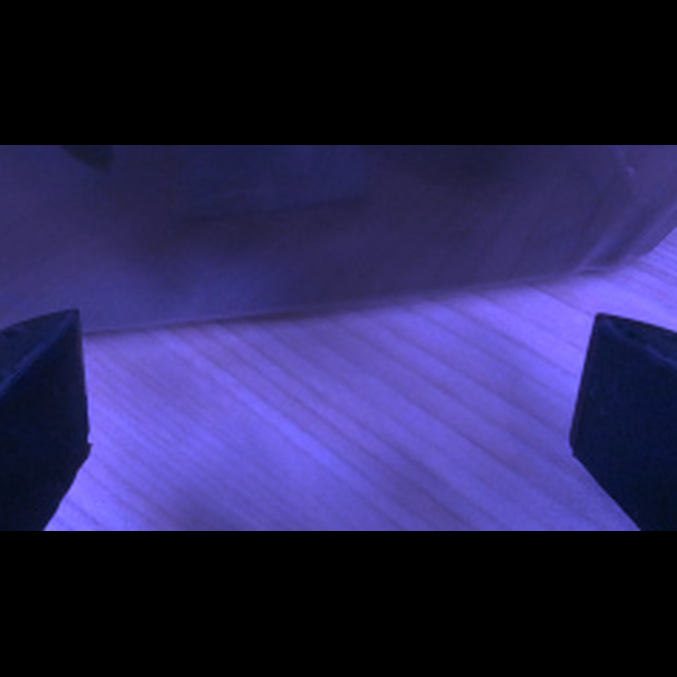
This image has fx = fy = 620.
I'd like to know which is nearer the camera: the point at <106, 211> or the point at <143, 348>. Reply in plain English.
Should be the point at <106, 211>.

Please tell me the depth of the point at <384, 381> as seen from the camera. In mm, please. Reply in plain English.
The point at <384, 381> sits about 139 mm away.

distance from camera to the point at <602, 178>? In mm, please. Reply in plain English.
Depth: 114 mm.

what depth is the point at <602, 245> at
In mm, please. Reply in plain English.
Roughly 139 mm.

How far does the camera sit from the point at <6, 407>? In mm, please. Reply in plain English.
68 mm, roughly.

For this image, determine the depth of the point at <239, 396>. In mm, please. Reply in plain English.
It's 135 mm away.

